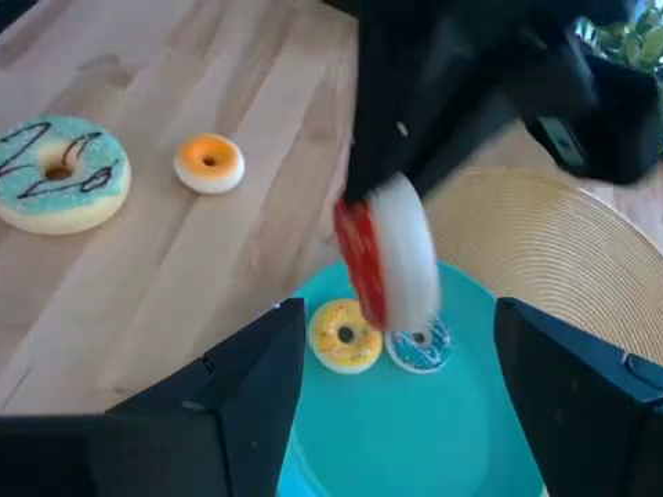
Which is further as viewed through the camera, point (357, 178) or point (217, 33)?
point (217, 33)

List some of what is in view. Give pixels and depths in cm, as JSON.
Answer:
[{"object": "yellow donut", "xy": [341, 336], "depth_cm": 29.2}]

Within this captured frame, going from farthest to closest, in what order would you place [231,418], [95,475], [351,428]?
[351,428] > [231,418] > [95,475]

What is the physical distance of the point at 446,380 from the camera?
311mm

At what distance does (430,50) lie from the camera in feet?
0.39

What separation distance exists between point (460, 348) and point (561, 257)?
6.05 inches

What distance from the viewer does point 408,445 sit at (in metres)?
0.28

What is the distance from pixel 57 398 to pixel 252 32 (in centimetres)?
34.6

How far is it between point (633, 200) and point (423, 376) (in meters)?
0.34

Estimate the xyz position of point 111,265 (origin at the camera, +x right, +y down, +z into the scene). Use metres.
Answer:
(-0.141, 0.011, 0.300)

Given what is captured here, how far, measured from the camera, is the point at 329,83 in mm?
430

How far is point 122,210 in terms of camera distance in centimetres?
32.0

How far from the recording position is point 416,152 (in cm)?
13.1

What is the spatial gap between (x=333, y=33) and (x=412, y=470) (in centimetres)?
40.9

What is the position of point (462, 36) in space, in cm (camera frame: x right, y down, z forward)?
(3.6, -5.8, 12.0)

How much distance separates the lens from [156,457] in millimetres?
44

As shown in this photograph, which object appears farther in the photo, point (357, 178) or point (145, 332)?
point (145, 332)

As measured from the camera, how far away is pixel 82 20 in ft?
1.28
